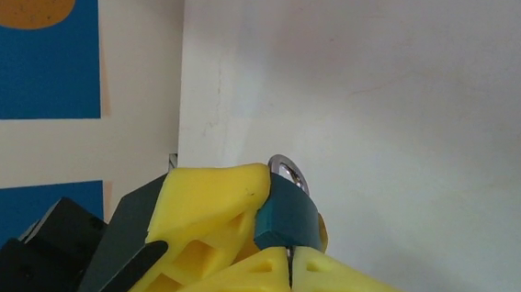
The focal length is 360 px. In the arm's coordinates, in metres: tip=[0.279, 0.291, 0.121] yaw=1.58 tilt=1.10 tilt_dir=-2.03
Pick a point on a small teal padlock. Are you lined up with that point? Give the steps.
Small teal padlock: pixel (287, 220)
Going straight down, the gripper lands at: (520, 215)
Error right in the image ≈ -0.009 m
Error up in the image ≈ 0.010 m
Image right, in the arm's axes = (cos(yaw), sin(yaw)) = (cos(1.58), sin(1.58)) = (-0.009, 1.000)
Image up, in the arm's axes = (-sin(yaw), cos(yaw)) = (-1.000, -0.009)
Move = error right × image right + error up × image up = -0.009 × (-0.009, 1.000) + 0.010 × (-1.000, -0.009) = (-0.010, -0.009) m
Goal = tip + move = (0.279, 0.291) + (-0.010, -0.009) = (0.269, 0.282) m
Length of the move = √((-0.010)² + (-0.009)²) = 0.013 m
Lined up (within 0.02 m)? 0.013 < 0.02, so yes
